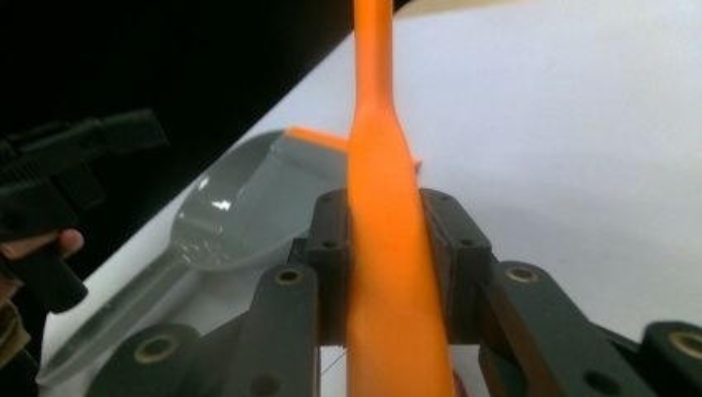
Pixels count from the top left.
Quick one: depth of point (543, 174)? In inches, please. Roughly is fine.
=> ~7 inches.
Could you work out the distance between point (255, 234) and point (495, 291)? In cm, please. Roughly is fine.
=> ~23 centimetres.
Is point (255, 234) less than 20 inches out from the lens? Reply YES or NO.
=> YES.
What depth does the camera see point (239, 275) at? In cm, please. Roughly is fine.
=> ~25 centimetres.
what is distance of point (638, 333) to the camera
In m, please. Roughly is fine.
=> ~0.12 metres.
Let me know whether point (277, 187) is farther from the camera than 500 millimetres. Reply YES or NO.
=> NO.
